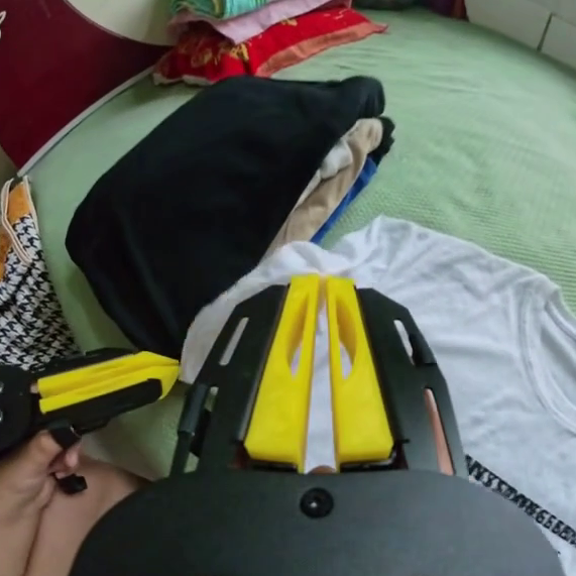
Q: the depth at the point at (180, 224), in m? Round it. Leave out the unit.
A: 0.28
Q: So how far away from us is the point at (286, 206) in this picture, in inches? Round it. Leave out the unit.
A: 10
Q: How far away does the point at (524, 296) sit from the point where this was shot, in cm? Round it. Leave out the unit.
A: 24
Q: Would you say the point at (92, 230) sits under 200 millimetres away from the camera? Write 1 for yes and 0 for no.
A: 0
